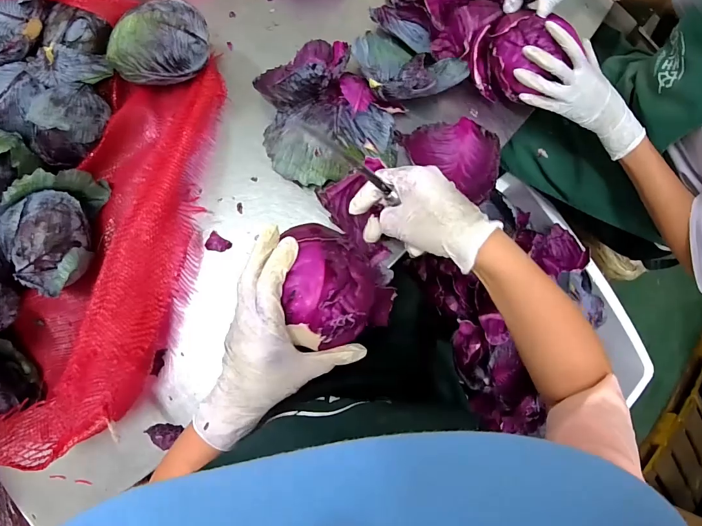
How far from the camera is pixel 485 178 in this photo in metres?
0.476

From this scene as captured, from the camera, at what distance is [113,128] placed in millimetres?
441

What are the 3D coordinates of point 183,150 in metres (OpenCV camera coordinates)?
(-0.202, -0.139, 0.441)

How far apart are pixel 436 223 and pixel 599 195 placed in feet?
1.360

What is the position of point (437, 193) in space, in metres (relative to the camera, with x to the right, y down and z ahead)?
(0.077, -0.059, 0.339)

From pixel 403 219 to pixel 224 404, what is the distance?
0.766ft

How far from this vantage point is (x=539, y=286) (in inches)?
12.66

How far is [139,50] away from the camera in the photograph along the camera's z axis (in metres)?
0.395

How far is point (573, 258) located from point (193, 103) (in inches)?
27.27

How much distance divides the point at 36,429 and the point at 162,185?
34.5cm

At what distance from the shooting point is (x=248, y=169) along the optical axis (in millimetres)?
487

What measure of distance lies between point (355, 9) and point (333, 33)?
0.222 feet

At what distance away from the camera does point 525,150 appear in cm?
59.1

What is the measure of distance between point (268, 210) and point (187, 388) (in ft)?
0.800

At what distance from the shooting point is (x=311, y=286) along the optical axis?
342 millimetres

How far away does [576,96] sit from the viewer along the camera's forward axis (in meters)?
0.405

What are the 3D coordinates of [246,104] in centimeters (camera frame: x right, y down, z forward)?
(-13.9, -22.0, 50.3)

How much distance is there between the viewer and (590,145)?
0.530 metres
